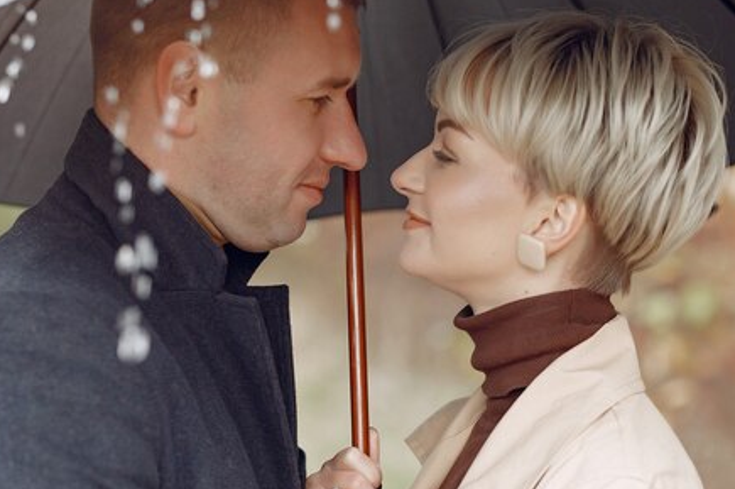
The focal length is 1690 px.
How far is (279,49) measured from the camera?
2755mm

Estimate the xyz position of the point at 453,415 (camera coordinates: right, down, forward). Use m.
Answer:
(0.16, 0.32, 3.17)

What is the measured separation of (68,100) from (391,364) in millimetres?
5356

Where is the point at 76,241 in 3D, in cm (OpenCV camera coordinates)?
(-43, -1, 250)

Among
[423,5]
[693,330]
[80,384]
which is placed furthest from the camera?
[693,330]

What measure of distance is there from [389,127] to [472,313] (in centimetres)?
77

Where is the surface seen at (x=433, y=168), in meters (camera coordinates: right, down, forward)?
(0.12, -0.13, 2.96)

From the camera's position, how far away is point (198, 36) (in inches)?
106

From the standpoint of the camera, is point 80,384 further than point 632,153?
No

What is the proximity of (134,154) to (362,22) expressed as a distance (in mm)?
1044

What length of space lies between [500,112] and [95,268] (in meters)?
0.78

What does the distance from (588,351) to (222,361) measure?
0.60 meters

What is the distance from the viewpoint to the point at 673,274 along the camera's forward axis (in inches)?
267

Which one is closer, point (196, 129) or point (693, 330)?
point (196, 129)

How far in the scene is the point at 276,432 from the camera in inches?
108

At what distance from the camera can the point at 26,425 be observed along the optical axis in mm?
2243

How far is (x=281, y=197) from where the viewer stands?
9.34 feet

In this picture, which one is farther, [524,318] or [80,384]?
[524,318]

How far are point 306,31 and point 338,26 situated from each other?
77mm

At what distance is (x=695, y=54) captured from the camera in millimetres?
2941

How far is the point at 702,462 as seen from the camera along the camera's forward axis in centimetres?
659

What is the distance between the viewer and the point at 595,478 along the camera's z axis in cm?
254

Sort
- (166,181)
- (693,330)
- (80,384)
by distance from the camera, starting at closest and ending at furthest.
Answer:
1. (80,384)
2. (166,181)
3. (693,330)
